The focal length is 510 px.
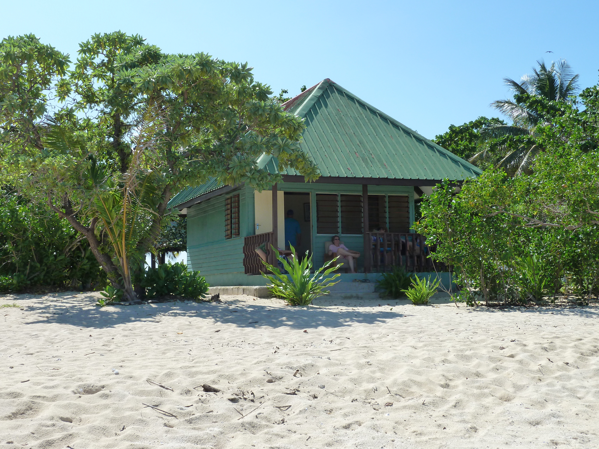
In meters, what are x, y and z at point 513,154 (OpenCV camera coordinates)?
(11.58, -3.76, 27.42)

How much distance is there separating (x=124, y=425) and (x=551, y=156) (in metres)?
8.26

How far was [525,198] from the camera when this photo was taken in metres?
8.82

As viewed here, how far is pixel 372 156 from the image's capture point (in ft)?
40.6

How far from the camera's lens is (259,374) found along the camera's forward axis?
4.12 meters

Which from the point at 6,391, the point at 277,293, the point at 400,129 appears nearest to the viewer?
the point at 6,391

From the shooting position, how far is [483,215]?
877 centimetres

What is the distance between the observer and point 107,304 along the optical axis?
882 centimetres

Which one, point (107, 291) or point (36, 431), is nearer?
point (36, 431)

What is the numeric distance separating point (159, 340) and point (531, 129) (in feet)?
91.8

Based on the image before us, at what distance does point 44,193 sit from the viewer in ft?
27.8

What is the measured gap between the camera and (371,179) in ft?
37.6

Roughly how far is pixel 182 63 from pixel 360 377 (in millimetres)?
6155

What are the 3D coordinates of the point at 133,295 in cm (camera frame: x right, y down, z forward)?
(-293, 126, 898)

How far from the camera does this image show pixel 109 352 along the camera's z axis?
200 inches

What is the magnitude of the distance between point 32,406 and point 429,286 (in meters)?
8.17

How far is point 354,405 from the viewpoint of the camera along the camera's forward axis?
3.65 metres

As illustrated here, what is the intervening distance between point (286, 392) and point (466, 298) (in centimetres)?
606

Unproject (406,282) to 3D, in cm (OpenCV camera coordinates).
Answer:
(231, 126, 1098)

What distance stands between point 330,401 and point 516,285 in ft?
20.8

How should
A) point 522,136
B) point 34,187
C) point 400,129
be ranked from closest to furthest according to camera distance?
point 34,187, point 400,129, point 522,136

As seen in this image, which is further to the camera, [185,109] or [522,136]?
[522,136]

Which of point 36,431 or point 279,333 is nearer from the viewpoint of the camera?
point 36,431
